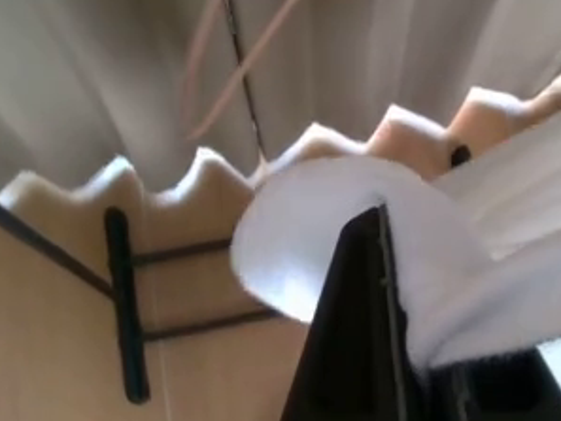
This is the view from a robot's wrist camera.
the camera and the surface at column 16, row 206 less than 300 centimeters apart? Yep.
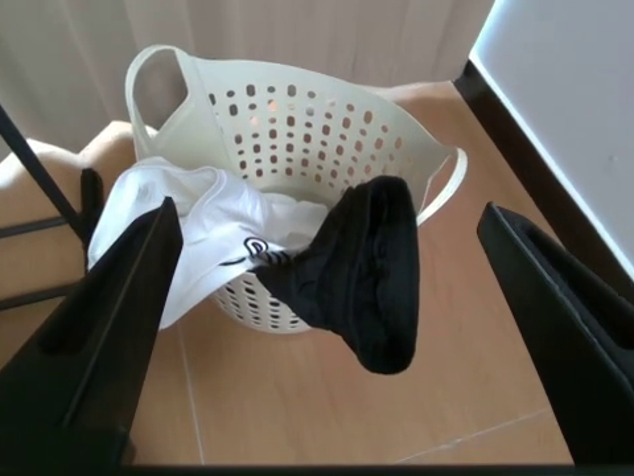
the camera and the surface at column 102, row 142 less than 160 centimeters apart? Yep.
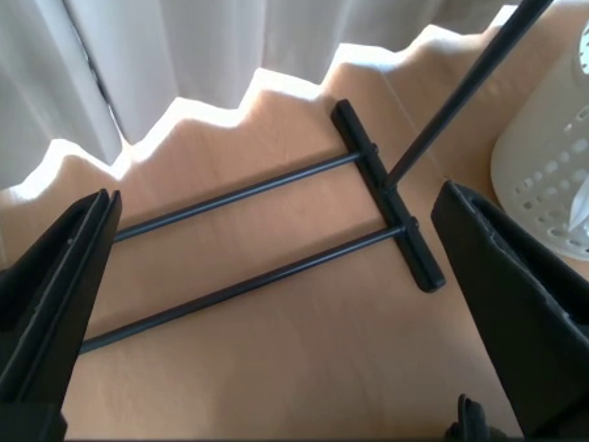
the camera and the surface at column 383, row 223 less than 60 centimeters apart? Nope.
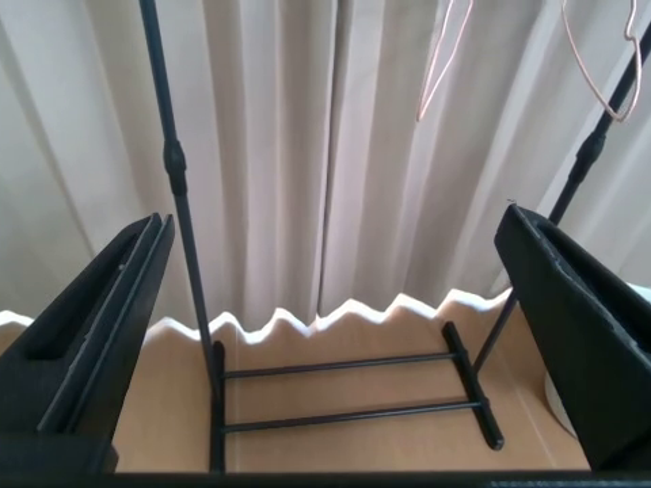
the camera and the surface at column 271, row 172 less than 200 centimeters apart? Yep.
